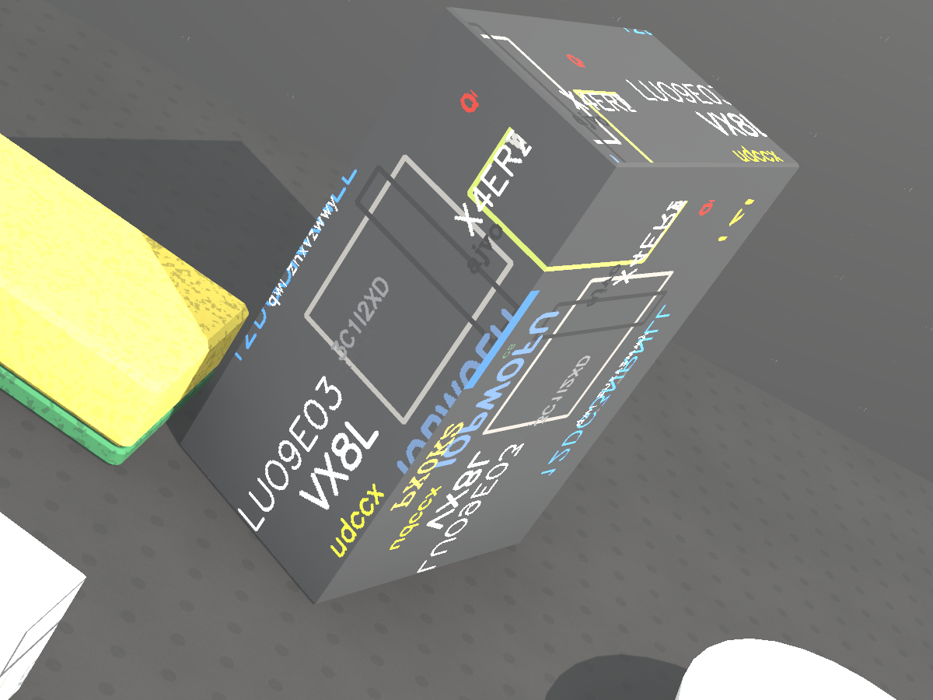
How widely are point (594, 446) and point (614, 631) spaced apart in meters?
0.104

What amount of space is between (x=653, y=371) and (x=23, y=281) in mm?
314

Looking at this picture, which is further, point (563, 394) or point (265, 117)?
point (265, 117)

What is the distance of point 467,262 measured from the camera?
45.9 centimetres

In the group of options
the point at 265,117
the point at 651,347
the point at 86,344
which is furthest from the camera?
the point at 265,117

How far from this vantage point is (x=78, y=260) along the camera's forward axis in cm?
51.3

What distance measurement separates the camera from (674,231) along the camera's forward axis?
19.04 inches

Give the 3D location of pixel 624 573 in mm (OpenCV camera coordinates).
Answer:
(52, 73, 599)

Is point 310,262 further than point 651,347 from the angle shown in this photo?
No

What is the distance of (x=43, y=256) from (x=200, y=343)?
0.161 feet

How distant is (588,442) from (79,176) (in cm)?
19.5

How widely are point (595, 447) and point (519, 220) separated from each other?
222 mm

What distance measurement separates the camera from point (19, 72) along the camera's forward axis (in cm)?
64.7

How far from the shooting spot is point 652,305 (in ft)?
1.675

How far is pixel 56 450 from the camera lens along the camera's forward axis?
491mm

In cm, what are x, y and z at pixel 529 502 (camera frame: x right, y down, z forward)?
(1.9, 4.6, 55.8)

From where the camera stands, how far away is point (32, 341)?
49.0cm

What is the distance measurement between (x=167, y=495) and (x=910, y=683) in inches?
11.36

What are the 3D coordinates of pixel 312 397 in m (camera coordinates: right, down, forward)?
(-0.041, 0.013, 0.492)

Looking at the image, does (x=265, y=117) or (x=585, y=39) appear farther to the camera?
(x=265, y=117)

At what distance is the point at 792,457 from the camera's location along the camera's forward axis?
0.742 m

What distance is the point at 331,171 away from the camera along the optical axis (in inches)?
28.40

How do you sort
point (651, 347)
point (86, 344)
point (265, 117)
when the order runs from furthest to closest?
point (265, 117)
point (651, 347)
point (86, 344)
